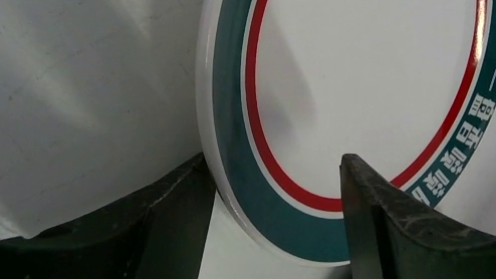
* **gap fingertips the cream plate near column 362, row 5 (cm):** 7.9
